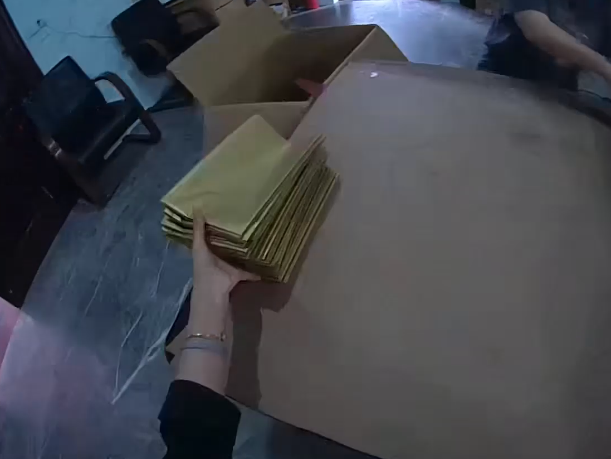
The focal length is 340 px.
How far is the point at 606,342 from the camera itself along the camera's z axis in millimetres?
345

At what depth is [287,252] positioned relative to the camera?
56.0 cm

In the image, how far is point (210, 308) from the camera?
1.381 ft

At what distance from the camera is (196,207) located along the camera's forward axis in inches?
19.60

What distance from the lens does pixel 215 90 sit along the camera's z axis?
1101mm

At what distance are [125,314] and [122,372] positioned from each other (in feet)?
0.950

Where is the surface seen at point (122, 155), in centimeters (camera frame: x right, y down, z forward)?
(-134.1, -56.6, 219.6)

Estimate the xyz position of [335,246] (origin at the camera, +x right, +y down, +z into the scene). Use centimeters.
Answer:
(4.8, 2.8, 54.8)

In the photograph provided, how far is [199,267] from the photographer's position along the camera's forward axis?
0.448m

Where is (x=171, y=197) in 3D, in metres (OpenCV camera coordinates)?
(-0.216, -0.056, 0.519)

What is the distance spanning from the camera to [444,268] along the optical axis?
0.471m

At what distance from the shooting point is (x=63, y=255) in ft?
5.863

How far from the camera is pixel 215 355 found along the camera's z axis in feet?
1.293

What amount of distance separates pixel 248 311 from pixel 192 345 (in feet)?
0.534
